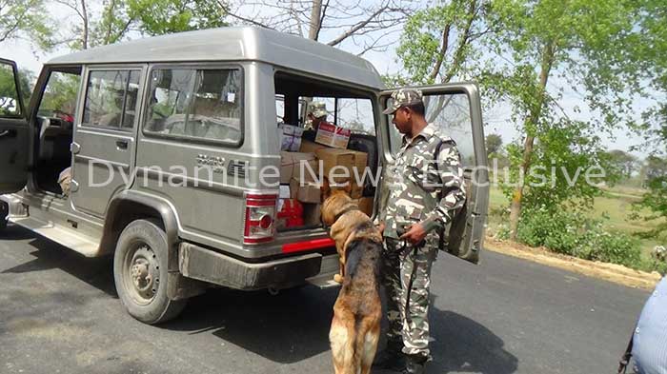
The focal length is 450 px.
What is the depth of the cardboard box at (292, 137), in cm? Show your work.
Opposite edges: (290, 124), (290, 151)
Physical span ≈ 23.8 cm
Span in the image = 151 - 124 = 27 px
Depth = focal length · physical span / span in the image = 450 · 23.8 / 27 = 396.7 cm
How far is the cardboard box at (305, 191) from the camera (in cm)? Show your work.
Opposite edges: (290, 191), (320, 191)
Physical span ≈ 24.1 cm
Span in the image = 320 - 290 = 30 px
Depth = focal length · physical span / span in the image = 450 · 24.1 / 30 = 361.5 cm
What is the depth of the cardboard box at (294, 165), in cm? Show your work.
Opposite edges: (280, 167), (317, 167)
Physical span ≈ 29.8 cm
Span in the image = 317 - 280 = 37 px
Depth = focal length · physical span / span in the image = 450 · 29.8 / 37 = 362.4 cm
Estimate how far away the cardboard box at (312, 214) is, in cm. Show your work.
Opposite edges: (312, 203), (312, 226)
Physical span ≈ 18.9 cm
Span in the image = 226 - 203 = 23 px
Depth = focal length · physical span / span in the image = 450 · 18.9 / 23 = 369.8 cm
